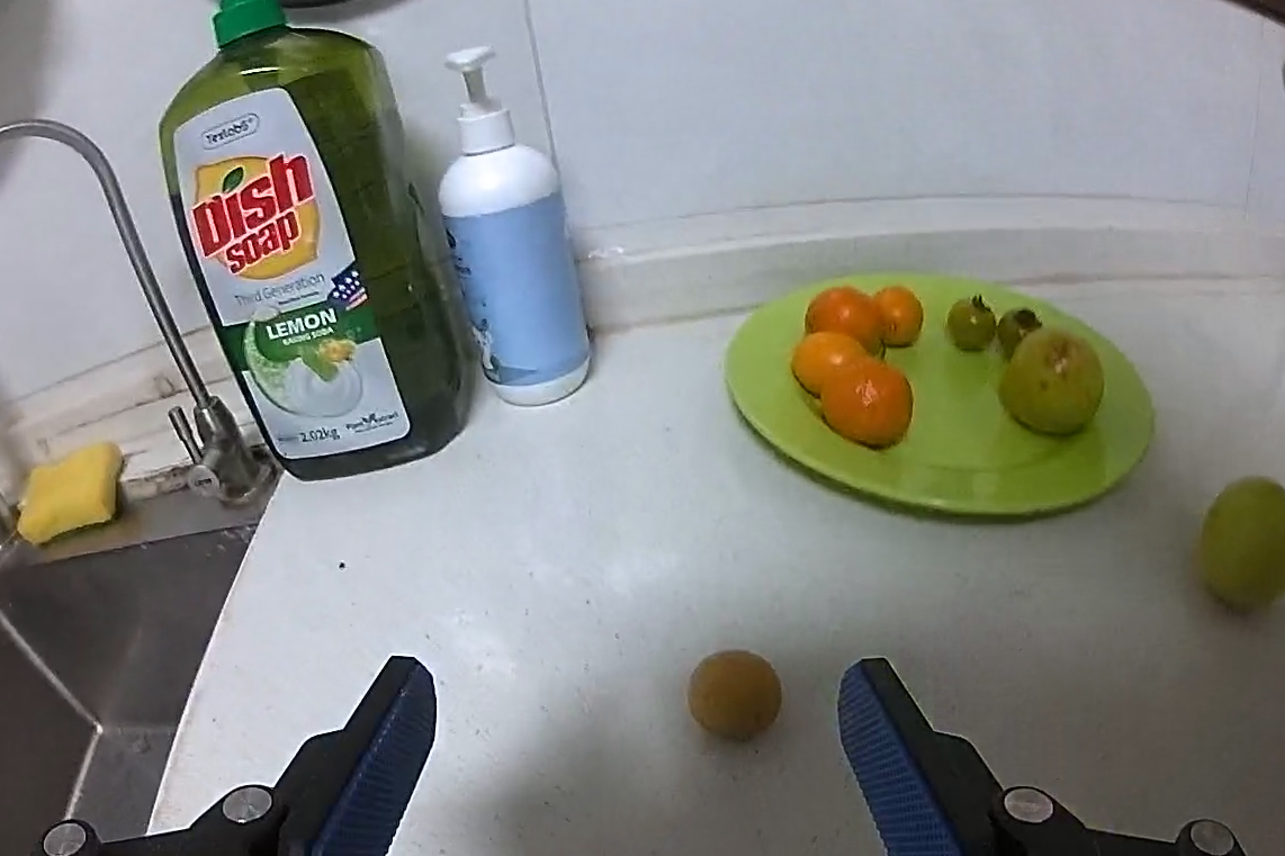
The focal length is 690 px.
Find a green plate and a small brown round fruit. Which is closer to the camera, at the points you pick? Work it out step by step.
Green plate: pixel (972, 479), depth ~ 26.0 cm
Small brown round fruit: pixel (736, 695), depth ~ 18.9 cm
Compare the depths: 18.9 < 26.0
Closer: small brown round fruit
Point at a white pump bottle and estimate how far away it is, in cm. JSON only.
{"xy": [514, 266], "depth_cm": 31.1}
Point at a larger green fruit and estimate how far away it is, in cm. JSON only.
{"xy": [1051, 380], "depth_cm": 25.8}
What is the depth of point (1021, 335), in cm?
31.8
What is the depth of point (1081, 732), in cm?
17.6
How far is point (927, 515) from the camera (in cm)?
26.3
